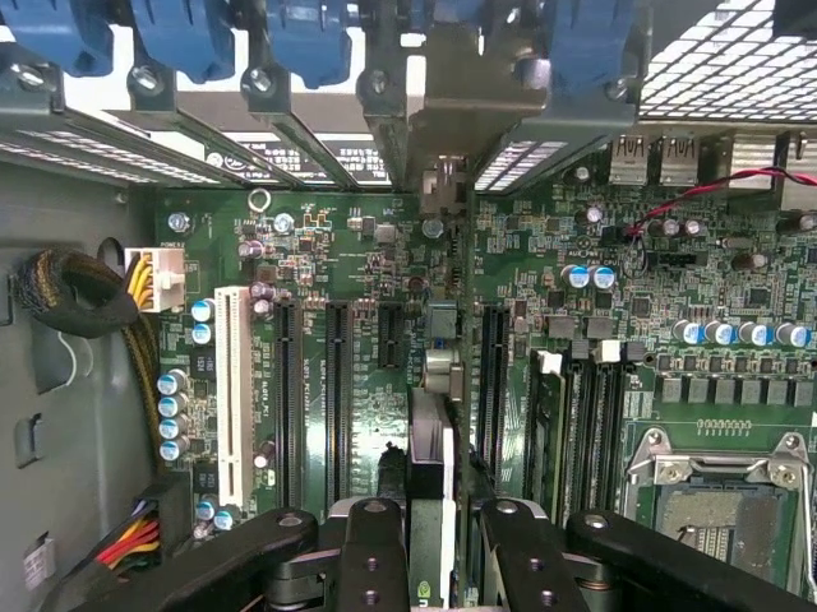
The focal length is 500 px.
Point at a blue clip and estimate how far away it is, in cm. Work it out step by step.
Pixel: (307, 38)
Opposite edges: (271, 44), (351, 44)
Span in pixels = 351 − 271 = 80 px
Physical span ≈ 1.2 cm
Depth = focal length × physical span / span in pixels = 500 × 1.2 / 80 = 7.5 cm
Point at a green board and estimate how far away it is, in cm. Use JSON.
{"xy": [345, 242], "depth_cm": 19.7}
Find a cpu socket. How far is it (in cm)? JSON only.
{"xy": [728, 510], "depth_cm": 20.4}
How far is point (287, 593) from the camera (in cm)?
9.0
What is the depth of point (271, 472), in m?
0.207
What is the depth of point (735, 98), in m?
0.134
